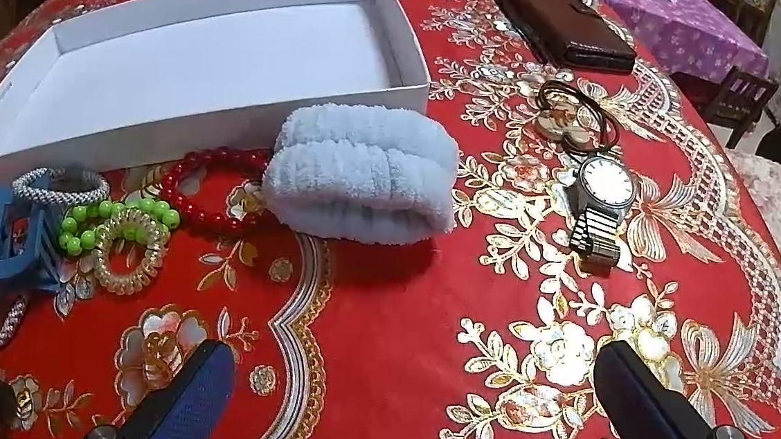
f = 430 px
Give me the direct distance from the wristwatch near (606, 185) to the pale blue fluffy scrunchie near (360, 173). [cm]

13.4 centimetres

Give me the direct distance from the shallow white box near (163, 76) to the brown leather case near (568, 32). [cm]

32.6 centimetres

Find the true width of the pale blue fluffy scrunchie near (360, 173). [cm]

7.5 centimetres

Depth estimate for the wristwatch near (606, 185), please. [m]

0.211 metres

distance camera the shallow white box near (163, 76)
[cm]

26.9 centimetres

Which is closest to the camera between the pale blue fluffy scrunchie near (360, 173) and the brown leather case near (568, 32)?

The pale blue fluffy scrunchie

